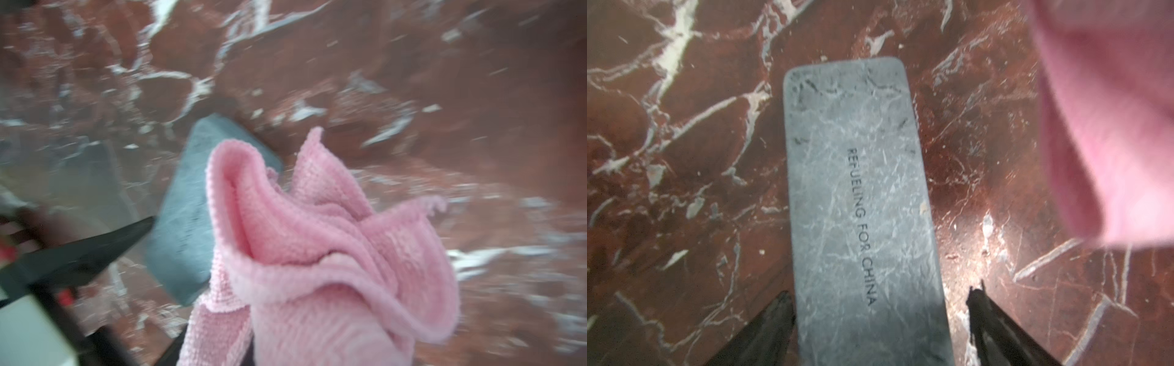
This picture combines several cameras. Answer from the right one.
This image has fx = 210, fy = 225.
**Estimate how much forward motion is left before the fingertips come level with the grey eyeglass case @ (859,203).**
About 1.8 cm

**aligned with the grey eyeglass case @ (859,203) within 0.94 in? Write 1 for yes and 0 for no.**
0

